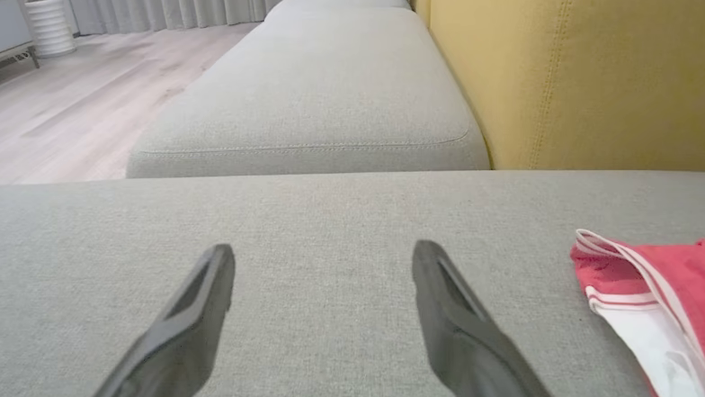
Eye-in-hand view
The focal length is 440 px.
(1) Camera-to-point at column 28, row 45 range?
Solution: roughly 104.5 inches
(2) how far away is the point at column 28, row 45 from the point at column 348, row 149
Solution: roughly 118.8 inches
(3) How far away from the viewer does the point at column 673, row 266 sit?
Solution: roughly 10.4 inches
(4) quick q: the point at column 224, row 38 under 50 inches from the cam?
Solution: no
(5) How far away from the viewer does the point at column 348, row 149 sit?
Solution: roughly 24.7 inches
